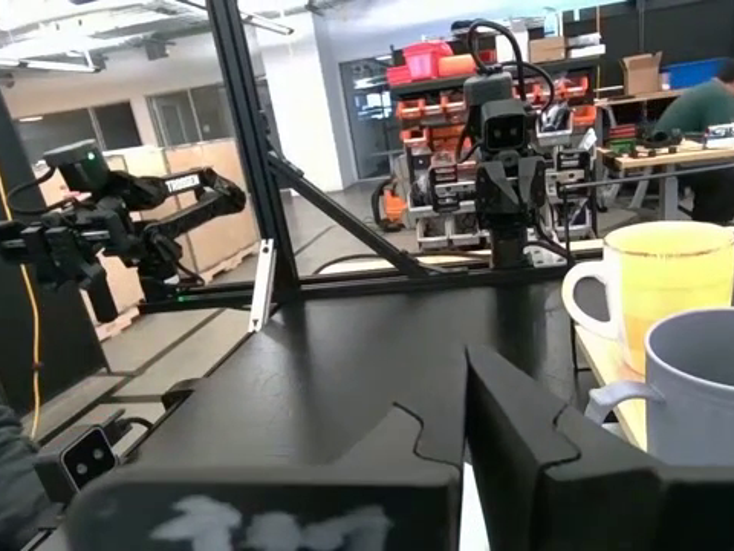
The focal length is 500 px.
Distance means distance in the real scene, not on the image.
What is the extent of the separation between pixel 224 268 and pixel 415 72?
234.9 centimetres

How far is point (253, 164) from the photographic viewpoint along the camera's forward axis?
747 millimetres

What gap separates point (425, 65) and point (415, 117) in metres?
0.222

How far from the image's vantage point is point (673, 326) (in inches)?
9.68

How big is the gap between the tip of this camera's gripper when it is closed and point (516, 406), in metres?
0.036

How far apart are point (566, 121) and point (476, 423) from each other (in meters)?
2.134

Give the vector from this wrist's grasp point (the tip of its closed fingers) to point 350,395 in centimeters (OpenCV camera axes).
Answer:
(-3.6, 10.0, 38.6)

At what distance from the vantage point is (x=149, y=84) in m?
4.634

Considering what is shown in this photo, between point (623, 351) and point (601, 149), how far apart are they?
6.758ft

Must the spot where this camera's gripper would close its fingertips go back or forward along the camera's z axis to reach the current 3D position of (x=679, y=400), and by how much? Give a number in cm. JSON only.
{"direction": "forward", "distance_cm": 9.4}

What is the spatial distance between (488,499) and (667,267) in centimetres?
29.0

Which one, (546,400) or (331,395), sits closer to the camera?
(546,400)

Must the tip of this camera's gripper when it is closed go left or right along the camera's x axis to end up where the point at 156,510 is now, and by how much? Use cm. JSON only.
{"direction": "left", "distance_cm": 3.6}

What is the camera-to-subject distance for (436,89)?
2104 mm

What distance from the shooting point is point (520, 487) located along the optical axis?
64 mm

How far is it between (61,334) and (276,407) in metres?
2.386

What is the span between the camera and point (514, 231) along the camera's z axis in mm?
701

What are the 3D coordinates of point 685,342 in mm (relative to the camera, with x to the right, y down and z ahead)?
(170, 36, 246)

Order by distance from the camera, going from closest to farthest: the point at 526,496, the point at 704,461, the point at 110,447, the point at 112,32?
the point at 526,496
the point at 704,461
the point at 110,447
the point at 112,32

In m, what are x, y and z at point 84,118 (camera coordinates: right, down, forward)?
(-2.428, -1.359, 4.511)

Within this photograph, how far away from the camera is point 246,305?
0.845m

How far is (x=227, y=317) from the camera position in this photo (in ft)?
10.535

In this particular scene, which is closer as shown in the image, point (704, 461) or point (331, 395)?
point (704, 461)

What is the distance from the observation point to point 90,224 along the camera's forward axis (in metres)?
0.747

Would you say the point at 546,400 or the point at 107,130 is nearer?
the point at 546,400

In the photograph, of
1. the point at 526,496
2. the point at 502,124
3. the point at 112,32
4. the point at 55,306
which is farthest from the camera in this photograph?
the point at 112,32

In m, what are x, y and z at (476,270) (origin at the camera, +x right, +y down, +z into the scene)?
(0.168, -0.008, 0.740)
